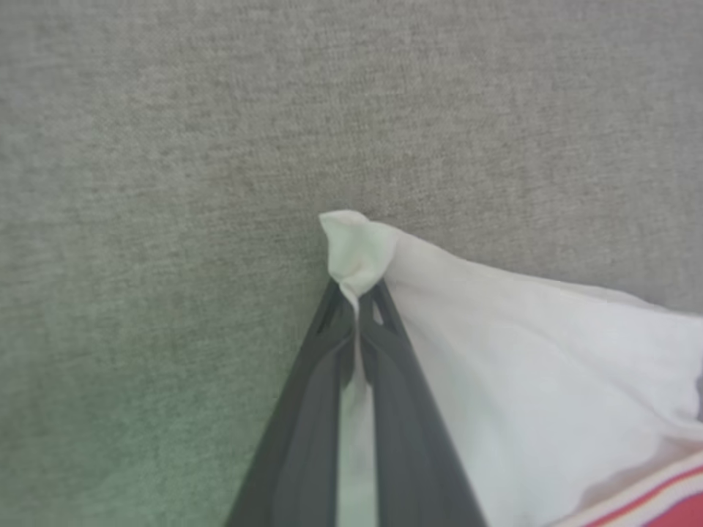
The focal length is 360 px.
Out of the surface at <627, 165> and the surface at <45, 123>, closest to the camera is the surface at <45, 123>.
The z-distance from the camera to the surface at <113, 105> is 0.087 m.
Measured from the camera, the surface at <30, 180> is 0.086 m away.
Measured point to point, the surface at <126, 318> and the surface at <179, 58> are 0.066 m apart.
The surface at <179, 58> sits 0.089 m from the camera.
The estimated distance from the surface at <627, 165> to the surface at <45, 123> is 0.164 m.
